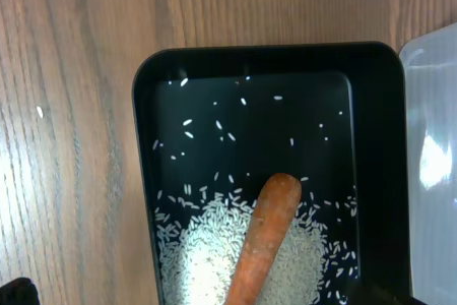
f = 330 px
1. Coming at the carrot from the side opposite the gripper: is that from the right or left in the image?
right
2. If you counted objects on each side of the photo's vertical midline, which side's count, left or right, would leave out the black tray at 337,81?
left
